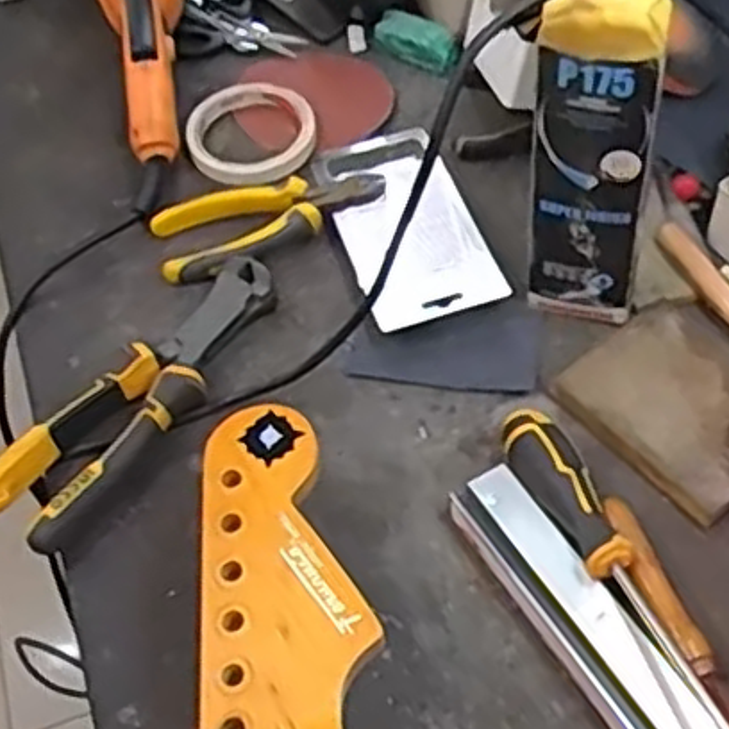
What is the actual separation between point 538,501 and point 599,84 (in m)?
0.215

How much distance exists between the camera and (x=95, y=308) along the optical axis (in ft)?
2.177

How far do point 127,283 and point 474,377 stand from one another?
0.232 metres

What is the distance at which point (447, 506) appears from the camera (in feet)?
1.854

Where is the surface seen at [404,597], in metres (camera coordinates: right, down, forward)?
(0.021, 0.121, 0.540)

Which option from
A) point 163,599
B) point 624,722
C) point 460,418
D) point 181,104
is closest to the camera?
point 624,722

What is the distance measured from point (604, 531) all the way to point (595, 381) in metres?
0.108

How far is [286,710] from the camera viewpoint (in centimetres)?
44.1

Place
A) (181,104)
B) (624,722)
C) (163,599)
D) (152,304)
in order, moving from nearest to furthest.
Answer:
1. (624,722)
2. (163,599)
3. (152,304)
4. (181,104)

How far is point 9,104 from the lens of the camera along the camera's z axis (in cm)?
79.8

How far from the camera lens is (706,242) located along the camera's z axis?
0.678 metres

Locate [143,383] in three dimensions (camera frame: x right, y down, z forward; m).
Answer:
(-0.129, 0.011, 0.613)

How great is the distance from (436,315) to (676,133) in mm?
225

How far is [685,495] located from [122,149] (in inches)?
18.78

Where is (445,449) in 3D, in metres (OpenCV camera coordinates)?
(0.047, 0.049, 0.595)

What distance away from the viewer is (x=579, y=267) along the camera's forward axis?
0.615 meters

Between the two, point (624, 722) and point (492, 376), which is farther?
point (492, 376)

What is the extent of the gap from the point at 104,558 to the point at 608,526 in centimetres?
26.6

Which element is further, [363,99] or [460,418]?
[363,99]

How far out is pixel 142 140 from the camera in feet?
2.373

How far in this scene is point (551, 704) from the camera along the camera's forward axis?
19.78 inches

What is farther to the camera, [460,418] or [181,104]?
[181,104]

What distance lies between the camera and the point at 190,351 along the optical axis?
0.625 m
